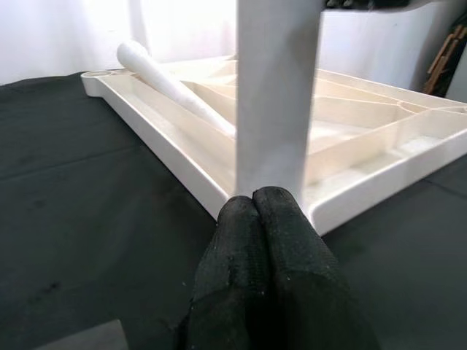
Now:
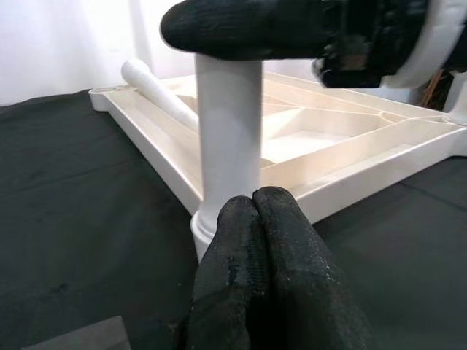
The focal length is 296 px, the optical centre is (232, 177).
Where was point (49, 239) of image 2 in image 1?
[39, 232]
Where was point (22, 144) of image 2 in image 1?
[9, 128]
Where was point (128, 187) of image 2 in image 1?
[125, 175]
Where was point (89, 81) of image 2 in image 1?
[81, 64]
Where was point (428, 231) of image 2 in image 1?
[449, 227]
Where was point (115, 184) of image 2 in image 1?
[111, 173]
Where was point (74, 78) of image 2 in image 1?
[65, 60]
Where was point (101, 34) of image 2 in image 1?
[93, 13]
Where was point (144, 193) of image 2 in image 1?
[143, 182]
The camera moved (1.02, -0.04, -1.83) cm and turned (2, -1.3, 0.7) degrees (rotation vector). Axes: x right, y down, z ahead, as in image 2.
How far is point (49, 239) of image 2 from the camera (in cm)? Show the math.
In image 1: (39, 232)
Lens distortion: small
Corrected for the turn = (39, 232) rotated by (-2, 1.3, -0.7) degrees = (48, 244)
Parallax in y = 244 - 239 = 5 px, too small to triangulate
Depth by eye ≈ 21.9 cm
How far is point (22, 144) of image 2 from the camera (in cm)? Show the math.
In image 1: (9, 128)
Lens distortion: small
Corrected for the turn = (9, 128) rotated by (-2, 1.3, -0.7) degrees = (20, 142)
Parallax in x = 20 - 22 = -2 px, too small to triangulate
Depth by eye ≈ 38.7 cm
